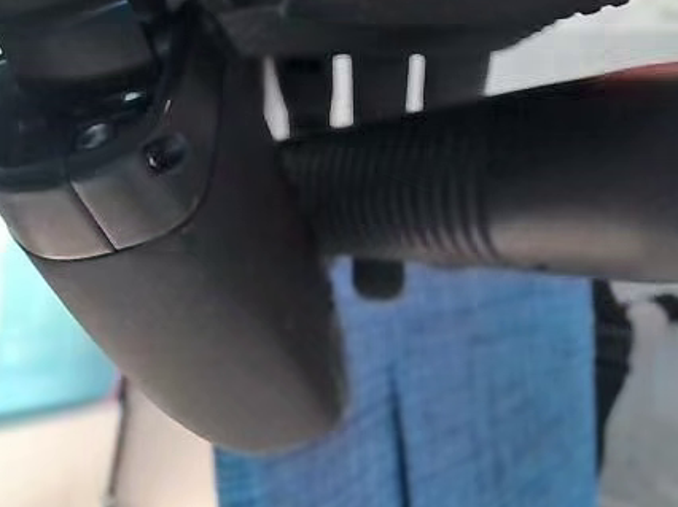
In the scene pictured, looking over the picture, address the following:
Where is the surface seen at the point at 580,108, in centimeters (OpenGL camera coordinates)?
(3.1, 1.9, -6.2)

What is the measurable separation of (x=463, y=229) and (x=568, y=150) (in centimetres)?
1.7

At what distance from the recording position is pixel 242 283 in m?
0.069

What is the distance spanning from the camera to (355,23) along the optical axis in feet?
0.211

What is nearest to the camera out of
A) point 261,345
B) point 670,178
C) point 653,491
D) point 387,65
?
point 670,178

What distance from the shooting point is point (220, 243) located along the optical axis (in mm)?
64

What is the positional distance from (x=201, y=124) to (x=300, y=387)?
0.157 feet

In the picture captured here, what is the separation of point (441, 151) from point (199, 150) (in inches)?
1.38

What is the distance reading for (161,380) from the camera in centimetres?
7.4

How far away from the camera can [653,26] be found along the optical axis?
0.734 m

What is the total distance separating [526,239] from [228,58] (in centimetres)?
4.8

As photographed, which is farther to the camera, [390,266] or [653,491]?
[653,491]

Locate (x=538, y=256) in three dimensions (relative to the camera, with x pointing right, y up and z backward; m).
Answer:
(0.028, 0.000, -0.069)

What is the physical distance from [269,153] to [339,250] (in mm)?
21

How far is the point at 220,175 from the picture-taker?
62 millimetres

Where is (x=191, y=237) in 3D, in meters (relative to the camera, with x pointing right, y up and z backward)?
(-0.019, 0.002, -0.062)

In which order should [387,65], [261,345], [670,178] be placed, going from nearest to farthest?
[670,178]
[261,345]
[387,65]

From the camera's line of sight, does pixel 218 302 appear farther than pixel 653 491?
No

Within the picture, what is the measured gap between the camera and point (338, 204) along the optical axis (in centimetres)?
7.8

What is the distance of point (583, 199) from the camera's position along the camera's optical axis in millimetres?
62

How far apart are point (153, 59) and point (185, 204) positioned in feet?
0.060

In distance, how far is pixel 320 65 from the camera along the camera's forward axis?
0.105 meters
